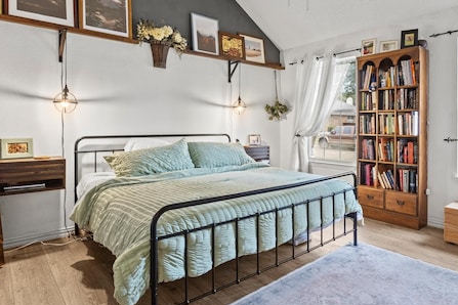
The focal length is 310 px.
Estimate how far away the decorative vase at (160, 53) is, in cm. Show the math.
Edge pixels: (159, 42), (159, 68)
True size: about 32.8 cm
Size in pixels = 68 - 42 = 26 px
Depth = focal length * true size / size in pixels = 310 * 32.8 / 26 = 391.1 cm
